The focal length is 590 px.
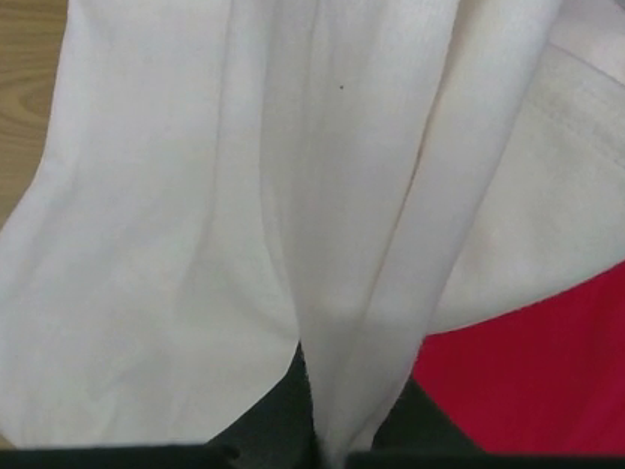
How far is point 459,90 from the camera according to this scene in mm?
88

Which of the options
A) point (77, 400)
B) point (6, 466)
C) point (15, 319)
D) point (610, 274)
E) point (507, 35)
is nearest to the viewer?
point (6, 466)

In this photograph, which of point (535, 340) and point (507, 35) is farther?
point (535, 340)

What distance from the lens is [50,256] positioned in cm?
24.8

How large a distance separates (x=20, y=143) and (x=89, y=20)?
0.067 meters

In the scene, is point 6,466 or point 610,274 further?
point 610,274

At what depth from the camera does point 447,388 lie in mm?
263

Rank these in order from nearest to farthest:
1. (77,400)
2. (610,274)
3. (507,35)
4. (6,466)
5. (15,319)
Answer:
1. (6,466)
2. (507,35)
3. (77,400)
4. (15,319)
5. (610,274)

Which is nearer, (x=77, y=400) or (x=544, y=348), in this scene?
(x=77, y=400)

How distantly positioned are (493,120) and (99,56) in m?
0.212

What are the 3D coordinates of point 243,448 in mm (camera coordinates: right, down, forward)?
(-9, 28, 77)

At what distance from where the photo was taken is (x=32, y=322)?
9.58 inches

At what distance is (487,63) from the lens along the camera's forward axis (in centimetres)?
8.8

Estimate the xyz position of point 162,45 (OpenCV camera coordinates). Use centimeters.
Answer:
(-6.0, -7.6, 25.1)

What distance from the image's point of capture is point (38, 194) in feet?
0.843

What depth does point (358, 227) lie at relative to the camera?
0.093 meters

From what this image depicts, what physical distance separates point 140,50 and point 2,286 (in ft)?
0.365

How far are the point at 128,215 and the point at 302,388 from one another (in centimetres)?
16.0

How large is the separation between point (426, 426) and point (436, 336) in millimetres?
192

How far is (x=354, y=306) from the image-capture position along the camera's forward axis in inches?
3.67

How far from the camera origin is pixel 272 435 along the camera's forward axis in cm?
8.2

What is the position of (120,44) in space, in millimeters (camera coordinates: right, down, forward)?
(-78, -78, 255)
